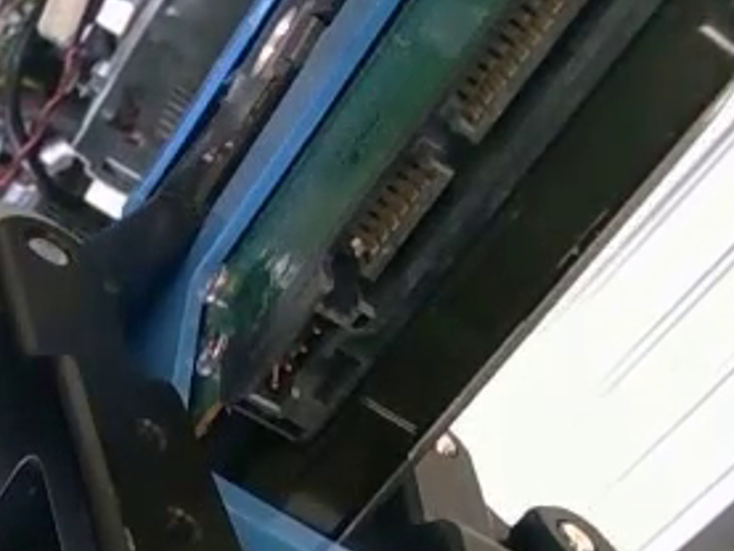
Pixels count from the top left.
Q: What's the distance from my viewpoint to point [157, 499]?
1) 4.6cm
2) 14.7cm
3) 8.3cm
A: 3) 8.3cm
Q: Which one is more in the foreground, point [544, 475] or point [194, 268]?
1) point [194, 268]
2) point [544, 475]
A: 1) point [194, 268]
Q: Camera distance of point [351, 364]?
1) 20.6cm
2) 11.9cm
A: 2) 11.9cm
Q: Need depth of point [539, 107] from the camera.
1) 18.2cm
2) 11.1cm
A: 2) 11.1cm
Q: How far apart, point to point, are point [351, 364] and point [539, 107]?
1) 1.6cm
2) 3.4cm
A: 2) 3.4cm
Q: How far is it from point [544, 475] over to point [631, 25]?
1) 45.4cm
2) 29.2cm
A: 1) 45.4cm
Q: Find the distance between point [631, 25] and the camera.
1) 10.9cm
2) 16.1cm
3) 7.4cm
4) 5.0cm
A: 1) 10.9cm
Q: Are the camera and point [380, 237] separated by more than 5cm?
1) No
2) Yes
A: 2) Yes
